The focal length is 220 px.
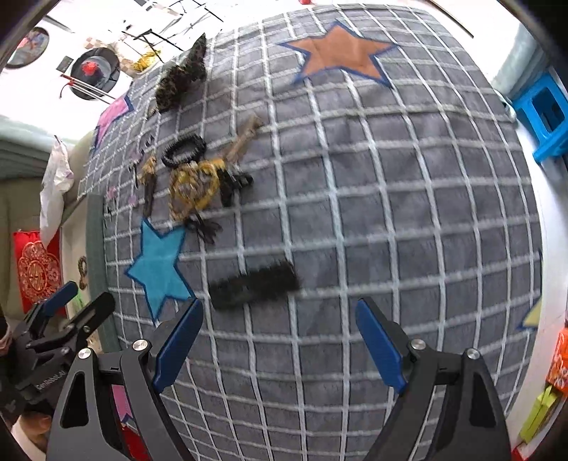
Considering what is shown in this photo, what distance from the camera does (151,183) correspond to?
242 millimetres

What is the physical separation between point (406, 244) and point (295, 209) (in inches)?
3.80

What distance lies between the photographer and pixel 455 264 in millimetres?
136

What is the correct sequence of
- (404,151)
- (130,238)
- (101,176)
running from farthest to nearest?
(101,176), (130,238), (404,151)

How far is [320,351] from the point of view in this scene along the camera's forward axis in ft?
0.548

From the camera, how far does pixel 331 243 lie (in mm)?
171

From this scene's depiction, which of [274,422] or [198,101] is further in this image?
[198,101]

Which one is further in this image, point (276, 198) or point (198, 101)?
point (198, 101)

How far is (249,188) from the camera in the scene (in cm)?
19.7

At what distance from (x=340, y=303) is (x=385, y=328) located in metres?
0.087

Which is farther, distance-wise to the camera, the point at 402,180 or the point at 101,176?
the point at 101,176

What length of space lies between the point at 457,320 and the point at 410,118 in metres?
0.187

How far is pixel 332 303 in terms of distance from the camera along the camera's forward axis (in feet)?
0.549

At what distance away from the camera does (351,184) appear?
168 mm

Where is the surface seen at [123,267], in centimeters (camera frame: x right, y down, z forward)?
(-21.9, 3.6, 25.3)

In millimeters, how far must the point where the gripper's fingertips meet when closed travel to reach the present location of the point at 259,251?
69

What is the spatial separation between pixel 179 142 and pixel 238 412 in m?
0.322

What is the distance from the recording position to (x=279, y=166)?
0.189 meters

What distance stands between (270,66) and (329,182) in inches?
6.82

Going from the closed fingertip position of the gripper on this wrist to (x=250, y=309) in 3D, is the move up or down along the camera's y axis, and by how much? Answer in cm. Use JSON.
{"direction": "down", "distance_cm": 2.4}

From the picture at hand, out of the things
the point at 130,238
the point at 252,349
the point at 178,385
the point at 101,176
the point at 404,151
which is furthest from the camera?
the point at 101,176

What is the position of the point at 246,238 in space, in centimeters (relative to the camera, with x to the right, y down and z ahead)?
(-2.8, -0.3, 19.5)

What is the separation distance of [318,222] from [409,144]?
4.33 inches

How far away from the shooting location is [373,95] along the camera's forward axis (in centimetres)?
16.4

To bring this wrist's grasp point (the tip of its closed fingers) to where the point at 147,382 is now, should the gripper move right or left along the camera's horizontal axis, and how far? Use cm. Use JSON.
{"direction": "left", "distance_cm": 4.4}

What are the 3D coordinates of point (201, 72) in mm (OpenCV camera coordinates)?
(-107, -237, 224)

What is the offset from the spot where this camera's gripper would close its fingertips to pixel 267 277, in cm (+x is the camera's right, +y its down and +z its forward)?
(-1.0, -0.7, 5.1)
